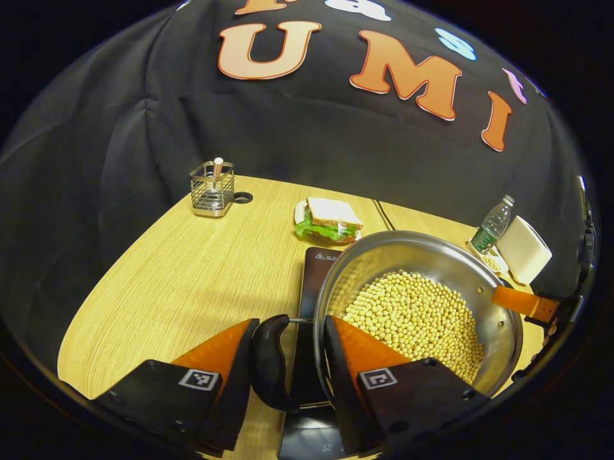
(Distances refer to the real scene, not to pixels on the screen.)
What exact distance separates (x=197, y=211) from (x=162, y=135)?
0.386 m

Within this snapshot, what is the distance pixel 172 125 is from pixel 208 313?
2.161ft

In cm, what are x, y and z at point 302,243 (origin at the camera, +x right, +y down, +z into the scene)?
(-1.0, 3.2, 43.5)

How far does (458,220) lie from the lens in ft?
2.261

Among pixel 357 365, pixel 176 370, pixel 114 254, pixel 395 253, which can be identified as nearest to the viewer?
pixel 176 370

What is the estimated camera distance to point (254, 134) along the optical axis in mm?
544

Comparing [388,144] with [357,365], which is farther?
[388,144]

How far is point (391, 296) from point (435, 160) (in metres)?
0.552

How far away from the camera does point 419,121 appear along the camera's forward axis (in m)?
0.454

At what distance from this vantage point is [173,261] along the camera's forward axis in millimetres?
318

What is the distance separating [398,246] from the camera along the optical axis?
0.240 metres

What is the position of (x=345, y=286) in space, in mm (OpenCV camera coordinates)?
(40, 66, 202)

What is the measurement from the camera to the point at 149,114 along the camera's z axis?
1.377 feet

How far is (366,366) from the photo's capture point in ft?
0.249

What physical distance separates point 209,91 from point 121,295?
2.145ft

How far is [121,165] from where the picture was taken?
40.0cm

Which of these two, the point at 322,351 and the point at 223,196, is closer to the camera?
the point at 322,351

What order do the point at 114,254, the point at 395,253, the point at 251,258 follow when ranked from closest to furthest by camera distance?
the point at 395,253, the point at 251,258, the point at 114,254

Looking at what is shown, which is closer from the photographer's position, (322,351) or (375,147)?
(322,351)

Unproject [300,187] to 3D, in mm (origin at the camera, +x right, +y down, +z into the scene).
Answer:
(-20, -155, 642)

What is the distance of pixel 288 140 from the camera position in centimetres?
55.3

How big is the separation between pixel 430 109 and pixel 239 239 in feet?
2.183

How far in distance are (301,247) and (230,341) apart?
32.6 centimetres
